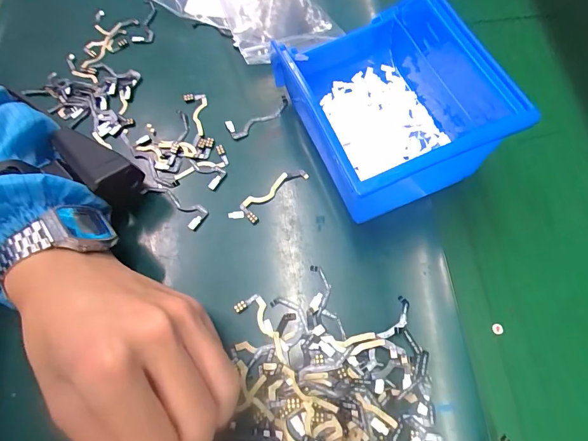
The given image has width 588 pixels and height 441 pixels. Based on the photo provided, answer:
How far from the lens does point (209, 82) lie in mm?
317

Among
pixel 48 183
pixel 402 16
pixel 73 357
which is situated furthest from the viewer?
pixel 402 16

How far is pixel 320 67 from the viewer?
28.3cm

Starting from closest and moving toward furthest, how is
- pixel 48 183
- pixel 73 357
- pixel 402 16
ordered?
pixel 73 357 → pixel 48 183 → pixel 402 16

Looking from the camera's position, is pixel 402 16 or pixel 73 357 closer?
pixel 73 357

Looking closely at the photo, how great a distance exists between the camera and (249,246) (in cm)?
26.2

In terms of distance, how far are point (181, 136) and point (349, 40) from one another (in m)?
0.145

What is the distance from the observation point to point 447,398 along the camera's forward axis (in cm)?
21.6

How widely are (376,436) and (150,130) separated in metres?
0.266

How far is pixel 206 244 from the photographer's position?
10.45 inches

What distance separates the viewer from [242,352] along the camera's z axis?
0.234 metres

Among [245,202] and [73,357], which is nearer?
[73,357]

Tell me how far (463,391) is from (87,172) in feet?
0.871

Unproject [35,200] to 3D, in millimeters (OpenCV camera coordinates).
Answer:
(-151, -12, 221)

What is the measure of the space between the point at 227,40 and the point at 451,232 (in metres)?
0.249

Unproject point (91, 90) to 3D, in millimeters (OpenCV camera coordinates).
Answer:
(-171, -110, 320)

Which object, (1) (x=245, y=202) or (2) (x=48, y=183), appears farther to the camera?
(1) (x=245, y=202)

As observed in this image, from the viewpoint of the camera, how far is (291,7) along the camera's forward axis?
34.1cm

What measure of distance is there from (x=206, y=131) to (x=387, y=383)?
220 mm

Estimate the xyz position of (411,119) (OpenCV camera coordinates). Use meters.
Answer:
(0.087, -0.075, 0.281)

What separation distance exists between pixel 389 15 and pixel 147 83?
0.204m

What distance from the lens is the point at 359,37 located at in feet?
0.904

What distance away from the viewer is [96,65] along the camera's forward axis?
1.082 ft
